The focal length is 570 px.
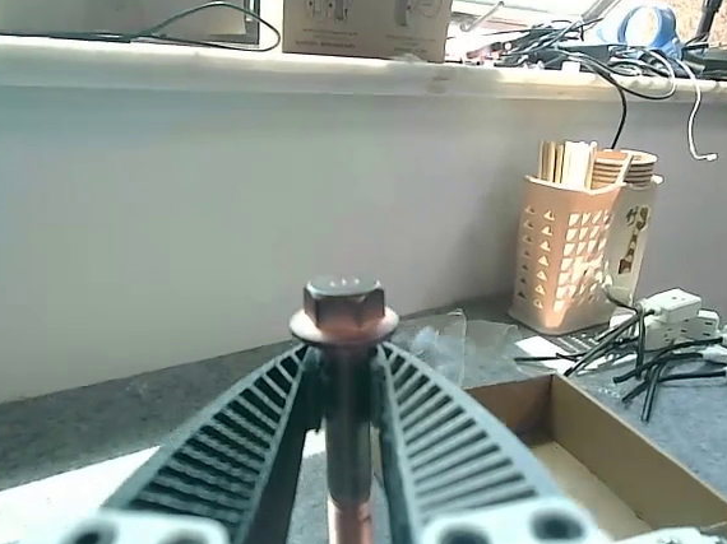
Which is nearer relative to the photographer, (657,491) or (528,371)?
(657,491)

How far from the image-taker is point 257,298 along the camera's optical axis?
1.824 feet

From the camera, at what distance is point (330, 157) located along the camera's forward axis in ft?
1.839

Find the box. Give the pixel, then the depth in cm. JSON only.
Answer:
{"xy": [610, 455], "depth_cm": 39.5}

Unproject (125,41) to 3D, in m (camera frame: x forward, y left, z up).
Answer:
(0.439, 0.183, 0.178)

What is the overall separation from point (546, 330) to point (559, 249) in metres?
0.096

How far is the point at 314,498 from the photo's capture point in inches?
14.82

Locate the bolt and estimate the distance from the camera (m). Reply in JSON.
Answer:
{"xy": [343, 316], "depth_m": 0.109}

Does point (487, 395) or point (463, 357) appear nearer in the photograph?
point (487, 395)

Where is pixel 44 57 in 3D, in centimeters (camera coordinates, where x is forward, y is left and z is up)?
(39.3, 22.1, 14.8)

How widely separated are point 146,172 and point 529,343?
0.417m

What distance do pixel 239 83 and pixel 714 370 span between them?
0.526 meters

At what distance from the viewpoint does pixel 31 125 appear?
1.369 ft

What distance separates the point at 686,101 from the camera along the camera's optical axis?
829 mm

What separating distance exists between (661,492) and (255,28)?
456 mm

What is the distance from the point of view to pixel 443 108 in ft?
2.026

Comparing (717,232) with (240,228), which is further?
(717,232)

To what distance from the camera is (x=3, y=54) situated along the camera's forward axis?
379 millimetres

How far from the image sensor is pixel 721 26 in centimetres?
118.4
